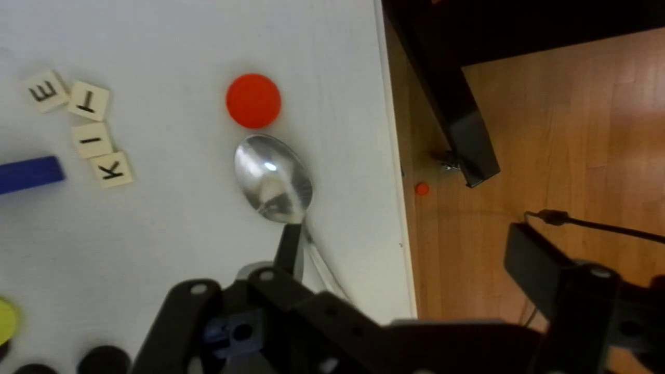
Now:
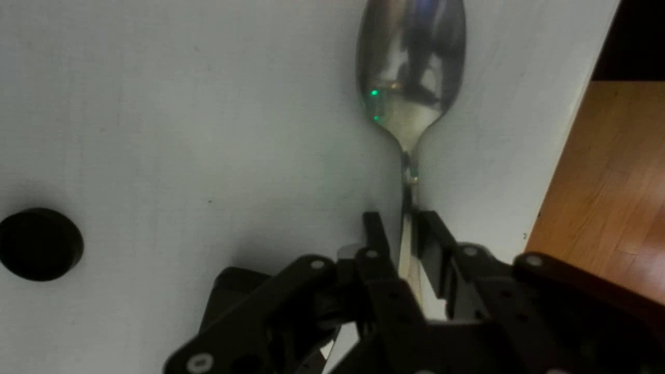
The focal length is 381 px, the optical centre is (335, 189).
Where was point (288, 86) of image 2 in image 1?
[216, 222]
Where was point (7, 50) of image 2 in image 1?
[51, 269]
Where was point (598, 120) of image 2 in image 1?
[523, 68]
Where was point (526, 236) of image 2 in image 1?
[402, 245]
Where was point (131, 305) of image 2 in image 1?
out of view
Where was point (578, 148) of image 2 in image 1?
[516, 98]
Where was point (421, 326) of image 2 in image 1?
on the gripper
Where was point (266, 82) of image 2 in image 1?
[203, 226]
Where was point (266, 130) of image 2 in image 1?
[215, 251]
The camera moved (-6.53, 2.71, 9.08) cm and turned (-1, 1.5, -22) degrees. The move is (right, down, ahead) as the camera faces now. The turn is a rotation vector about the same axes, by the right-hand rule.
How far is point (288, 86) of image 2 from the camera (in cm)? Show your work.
In image 1: (216, 222)
Lens distortion: small
Without the rotation = (216, 222) rotated by (1, -1.5, 22) degrees = (203, 166)
Shift in x = 203 - 288 = -85 px
Pixels from centre = 203 - 335 = -132 px
Depth = (focal length * move right - pixels from centre * move ahead) / shift = (381 * (-6.53) - (-132) * 9.08) / (-85) = (-2487.93 - (-1198.56)) / (-85) = -1289.37 / (-85) = 15.2 cm
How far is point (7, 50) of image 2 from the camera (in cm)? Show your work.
In image 1: (51, 269)
Lens distortion: small
Without the rotation = (51, 269) rotated by (1, -1.5, 22) degrees = (27, 148)
Shift in y = 148 - 50 = 98 px
Pixels from centre = 148 - 189 = -41 px
Depth = (focal length * move down - pixels from centre * move ahead) / shift = (381 * 2.71 - (-41) * 9.08) / 98 = (1032.51 - (-372.28)) / 98 = 1404.79 / 98 = 14.3 cm
